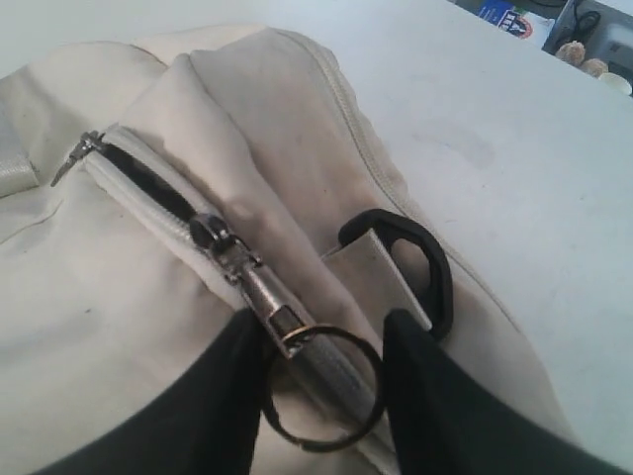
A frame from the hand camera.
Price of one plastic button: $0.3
Determine whether the slider at (214, 233) is positioned farther from the camera than the spot at (589, 106). Answer: no
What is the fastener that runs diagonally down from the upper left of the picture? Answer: A zipper
How far from the camera would you say the spot at (285, 42) is? Answer: 0.176 m, roughly.
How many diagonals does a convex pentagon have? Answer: A convex pentagon has five diagonals.
Given the spot at (40, 138) and the spot at (167, 343), return the one closer to the camera. Answer: That's the spot at (167, 343).
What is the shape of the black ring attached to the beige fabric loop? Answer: It is a rounded loop, roughly like the letter D.
how far apart the spot at (589, 106) and the slider at (214, 233) Answer: Best guess: 0.380 m.
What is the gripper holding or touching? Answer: The gripper's fingers are at the round metal ring on the end of a zipper pull.
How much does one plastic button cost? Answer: One plastic button costs $0.3.
